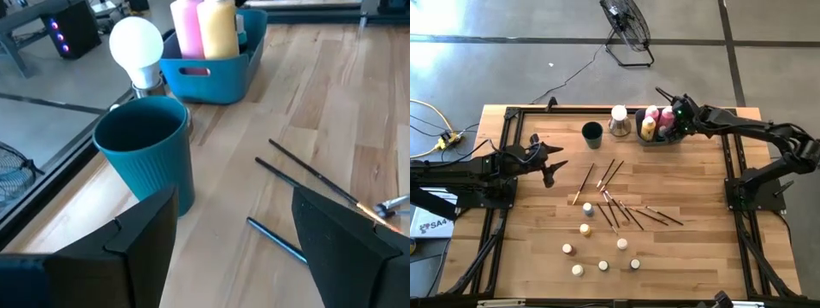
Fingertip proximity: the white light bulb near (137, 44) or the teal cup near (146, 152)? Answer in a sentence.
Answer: Between the white light bulb near (137, 44) and the teal cup near (146, 152), my fingertips are closest to the teal cup.
